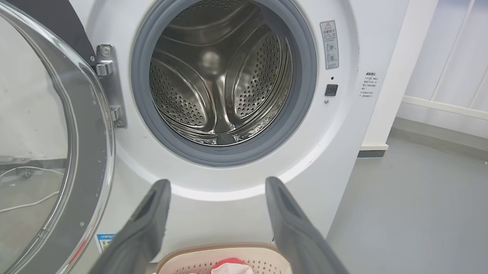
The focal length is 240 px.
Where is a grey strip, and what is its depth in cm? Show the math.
Pixel: (328, 43)
Opposite edges: (327, 21), (333, 68)
Size in the image = √((333 − 327)² + (68 − 21)²) = 47 px
Actual size ≈ 8.3 cm
Depth = focal length × actual size / size in the image = 240 × 8.3 / 47 = 42.4 cm
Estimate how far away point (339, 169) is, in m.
0.55
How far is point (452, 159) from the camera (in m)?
1.32
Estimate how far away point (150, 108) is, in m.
0.45
